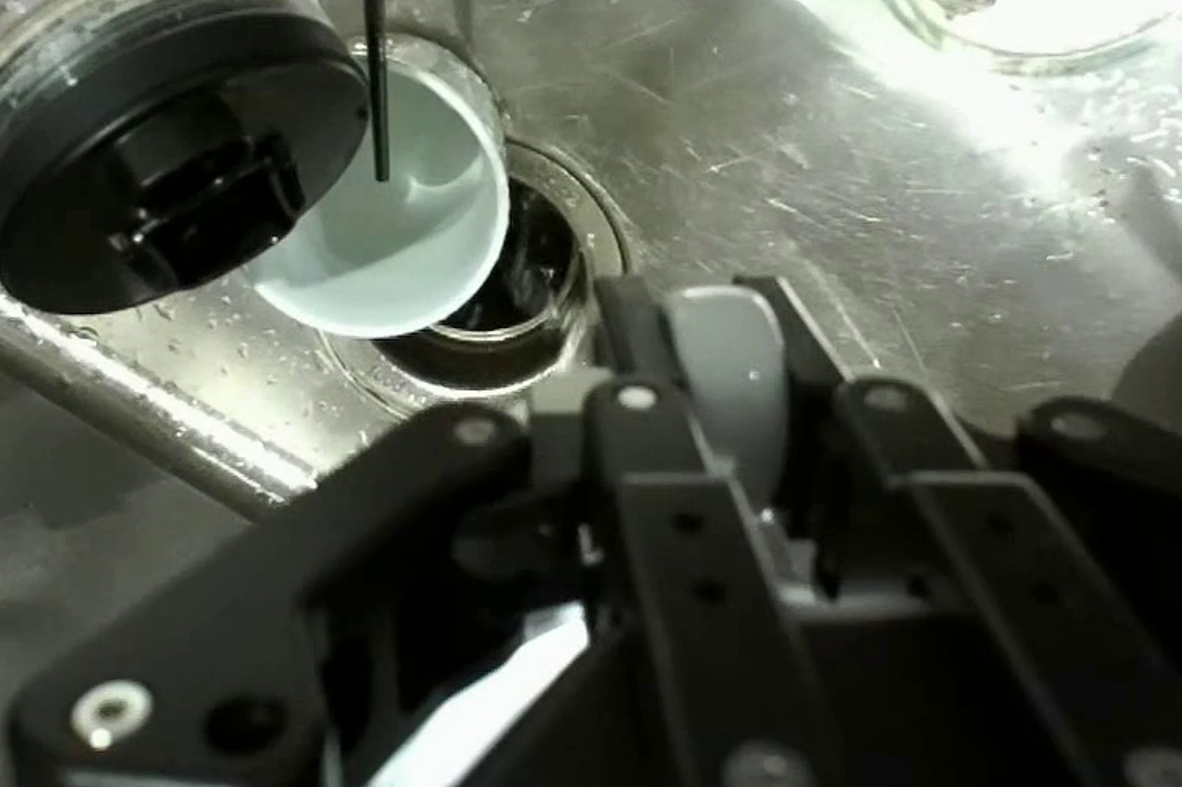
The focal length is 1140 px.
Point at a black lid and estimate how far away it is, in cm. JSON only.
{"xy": [153, 174], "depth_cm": 23.1}
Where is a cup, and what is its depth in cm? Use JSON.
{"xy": [381, 265], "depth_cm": 38.1}
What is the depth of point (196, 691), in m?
0.085
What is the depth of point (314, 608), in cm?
9.4
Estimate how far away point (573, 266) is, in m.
0.416
